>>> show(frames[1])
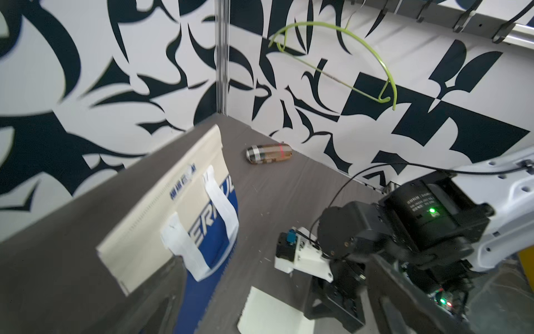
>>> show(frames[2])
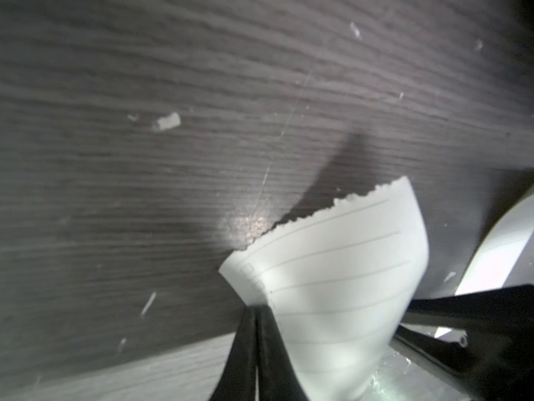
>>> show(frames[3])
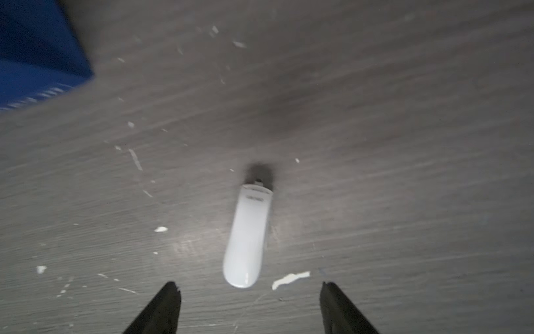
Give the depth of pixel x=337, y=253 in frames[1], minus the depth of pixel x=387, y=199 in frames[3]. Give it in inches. 2.3 inches.
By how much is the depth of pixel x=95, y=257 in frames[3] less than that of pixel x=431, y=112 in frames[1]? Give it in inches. 13.1 inches.
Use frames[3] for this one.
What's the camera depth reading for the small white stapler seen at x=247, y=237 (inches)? ~5.5 inches.
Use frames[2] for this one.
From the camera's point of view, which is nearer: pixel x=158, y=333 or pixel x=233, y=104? Pixel x=233, y=104.
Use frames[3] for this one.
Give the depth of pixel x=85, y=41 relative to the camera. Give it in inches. ~5.9 inches.
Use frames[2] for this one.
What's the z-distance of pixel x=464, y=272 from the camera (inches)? ~6.2 inches.
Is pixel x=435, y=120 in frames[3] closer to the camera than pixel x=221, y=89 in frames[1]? Yep.
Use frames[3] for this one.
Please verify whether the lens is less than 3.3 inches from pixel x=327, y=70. Nope.
